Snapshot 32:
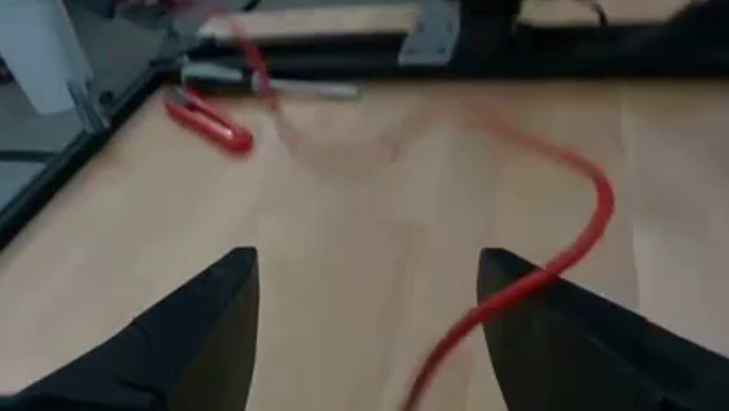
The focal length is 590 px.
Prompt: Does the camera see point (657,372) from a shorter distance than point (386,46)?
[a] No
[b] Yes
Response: [b]

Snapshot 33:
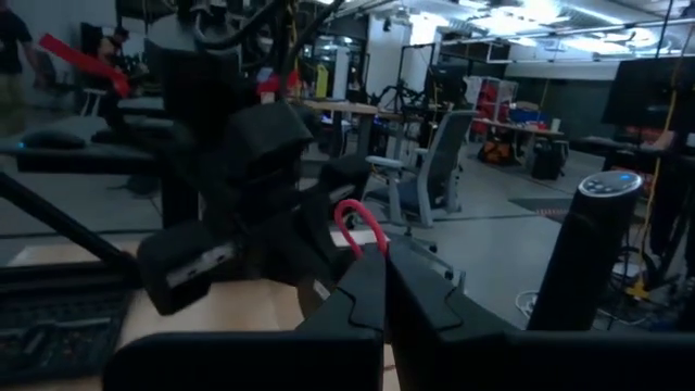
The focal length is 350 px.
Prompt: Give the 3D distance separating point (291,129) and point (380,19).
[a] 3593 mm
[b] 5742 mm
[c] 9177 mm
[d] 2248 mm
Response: [b]

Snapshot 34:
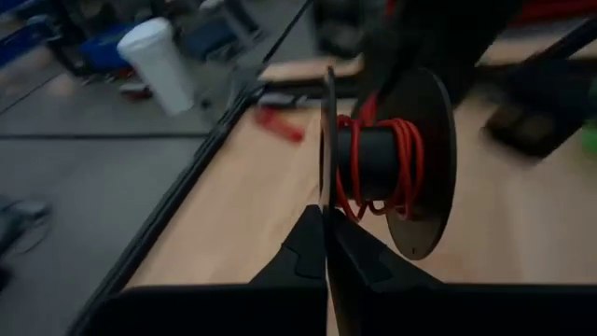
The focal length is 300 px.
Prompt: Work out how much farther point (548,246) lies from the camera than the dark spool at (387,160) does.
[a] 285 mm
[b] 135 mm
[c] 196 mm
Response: [c]

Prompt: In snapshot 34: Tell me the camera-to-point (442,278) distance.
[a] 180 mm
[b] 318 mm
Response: [b]

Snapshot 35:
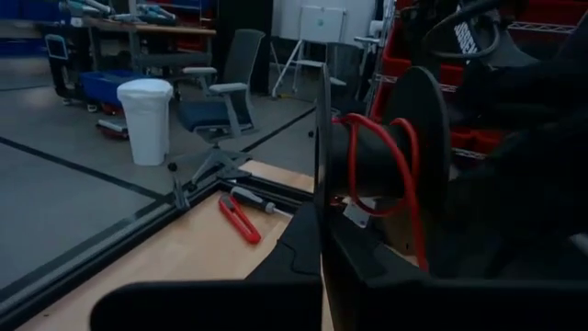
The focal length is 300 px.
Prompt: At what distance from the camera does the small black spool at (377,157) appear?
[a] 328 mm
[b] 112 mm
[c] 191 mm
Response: [b]

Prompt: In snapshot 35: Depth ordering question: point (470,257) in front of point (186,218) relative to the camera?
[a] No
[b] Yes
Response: [b]

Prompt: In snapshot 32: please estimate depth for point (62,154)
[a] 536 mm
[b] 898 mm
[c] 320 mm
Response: [a]

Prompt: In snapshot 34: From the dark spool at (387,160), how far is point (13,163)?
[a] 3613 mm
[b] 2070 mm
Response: [a]

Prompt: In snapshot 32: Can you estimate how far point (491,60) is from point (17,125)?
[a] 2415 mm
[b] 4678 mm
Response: [a]

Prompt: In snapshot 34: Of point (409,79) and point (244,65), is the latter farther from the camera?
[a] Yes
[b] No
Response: [a]

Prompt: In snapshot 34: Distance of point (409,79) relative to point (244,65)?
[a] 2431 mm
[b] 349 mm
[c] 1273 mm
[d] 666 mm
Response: [a]

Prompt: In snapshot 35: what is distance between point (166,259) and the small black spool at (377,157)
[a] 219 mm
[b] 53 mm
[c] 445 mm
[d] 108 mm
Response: [c]

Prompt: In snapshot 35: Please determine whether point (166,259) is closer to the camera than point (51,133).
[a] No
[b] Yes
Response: [b]

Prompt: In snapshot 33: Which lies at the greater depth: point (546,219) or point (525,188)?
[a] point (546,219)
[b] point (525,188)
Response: [b]

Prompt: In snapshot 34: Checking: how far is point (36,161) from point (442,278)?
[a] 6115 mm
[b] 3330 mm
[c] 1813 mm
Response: [b]

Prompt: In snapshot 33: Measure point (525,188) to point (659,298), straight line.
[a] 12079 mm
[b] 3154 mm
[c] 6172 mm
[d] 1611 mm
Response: [b]

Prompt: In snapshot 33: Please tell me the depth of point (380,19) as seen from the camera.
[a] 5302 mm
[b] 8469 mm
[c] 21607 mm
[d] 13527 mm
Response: [a]

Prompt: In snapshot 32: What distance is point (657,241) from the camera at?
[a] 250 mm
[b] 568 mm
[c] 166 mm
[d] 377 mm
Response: [d]

